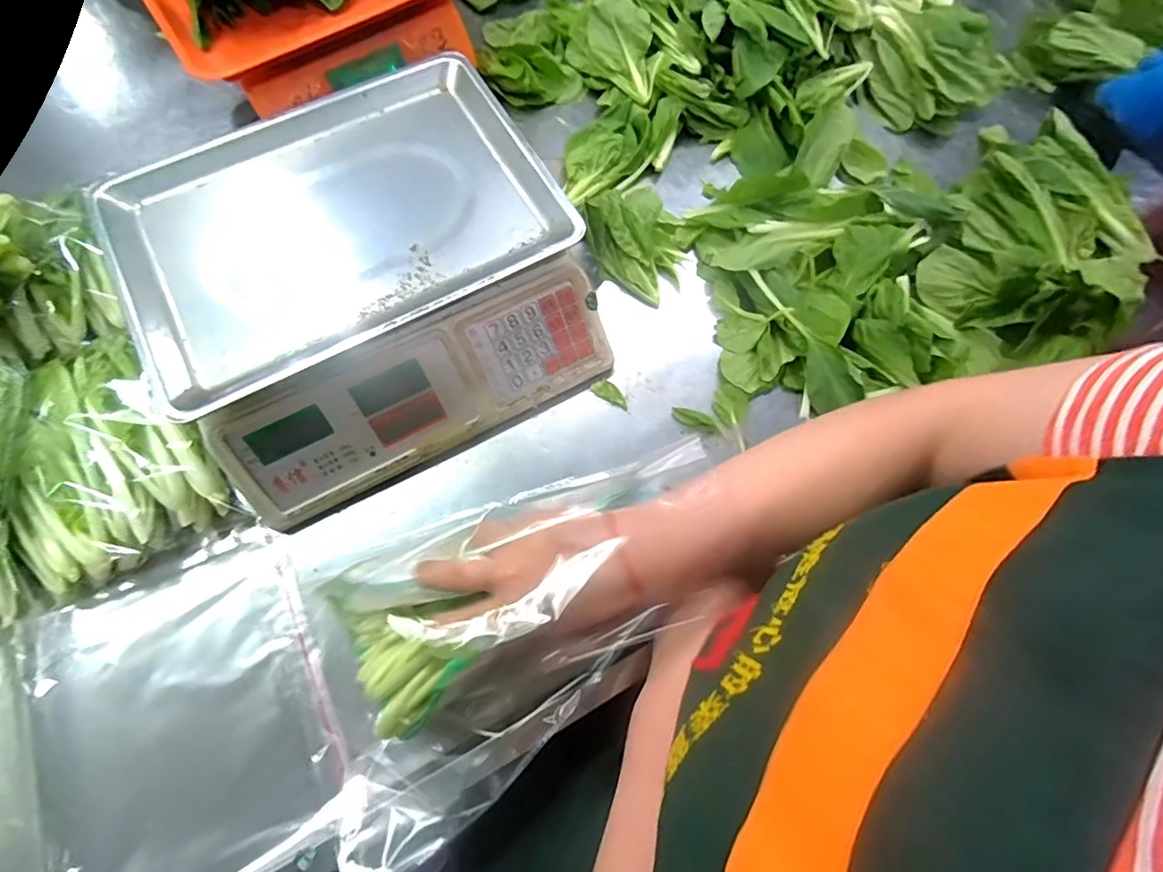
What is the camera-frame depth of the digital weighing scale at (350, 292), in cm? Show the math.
Edges: (145, 379), (578, 211)
True span parallel to the image plane ≈ 41.4 cm
Span in pixels = √((578 − 145)² + (379 − 211)²) = 464 px
Focal length ≈ 540 px
Depth = focal length × true span ÷ span in pixels = 540 × 41.4 ÷ 464 = 48.2 cm
